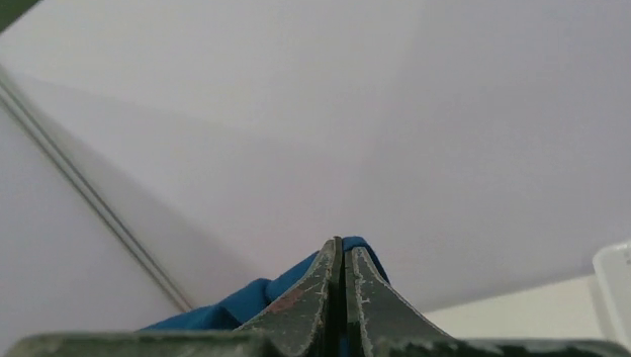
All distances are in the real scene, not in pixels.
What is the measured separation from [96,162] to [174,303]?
0.412m

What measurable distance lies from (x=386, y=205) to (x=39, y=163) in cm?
76.9

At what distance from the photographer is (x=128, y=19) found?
847mm

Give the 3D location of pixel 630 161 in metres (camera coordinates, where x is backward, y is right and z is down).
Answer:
(-0.697, 0.541, -0.030)

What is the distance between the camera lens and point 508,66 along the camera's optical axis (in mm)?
688

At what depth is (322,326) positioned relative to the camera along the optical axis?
7.7 cm

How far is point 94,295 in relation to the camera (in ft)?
3.329

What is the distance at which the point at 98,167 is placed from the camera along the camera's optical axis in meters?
1.051

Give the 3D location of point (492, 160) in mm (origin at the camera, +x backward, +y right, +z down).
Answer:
(-770, 324, -33)

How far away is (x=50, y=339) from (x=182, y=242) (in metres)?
1.112

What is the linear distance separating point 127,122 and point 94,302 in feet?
1.336

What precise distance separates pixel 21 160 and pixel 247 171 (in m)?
0.487

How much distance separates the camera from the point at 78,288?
0.990 meters

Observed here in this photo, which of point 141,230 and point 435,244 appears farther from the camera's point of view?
point 141,230

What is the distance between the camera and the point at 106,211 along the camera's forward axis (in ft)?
3.595

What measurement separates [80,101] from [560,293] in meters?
1.061

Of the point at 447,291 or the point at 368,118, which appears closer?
the point at 368,118

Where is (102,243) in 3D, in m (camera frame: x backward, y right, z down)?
(-1.073, -0.498, 0.153)

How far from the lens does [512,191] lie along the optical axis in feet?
2.583

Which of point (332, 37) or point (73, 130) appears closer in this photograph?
point (332, 37)

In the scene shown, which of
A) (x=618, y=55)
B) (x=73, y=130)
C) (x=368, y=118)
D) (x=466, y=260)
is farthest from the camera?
(x=73, y=130)

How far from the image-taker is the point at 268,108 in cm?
85.3

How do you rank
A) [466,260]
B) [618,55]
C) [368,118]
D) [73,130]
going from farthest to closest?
[73,130], [466,260], [368,118], [618,55]
